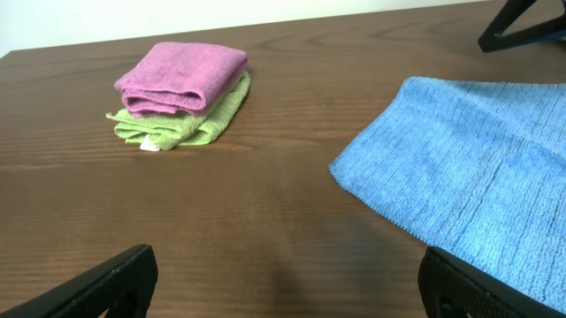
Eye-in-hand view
How far does the hand have to reach forward to get level with the cloth at (478, 177)? Answer: 6.3 in
does the tool need to go right to center on the cloth at (478, 177)
Write 1 for yes and 0 for no. Answer: 1
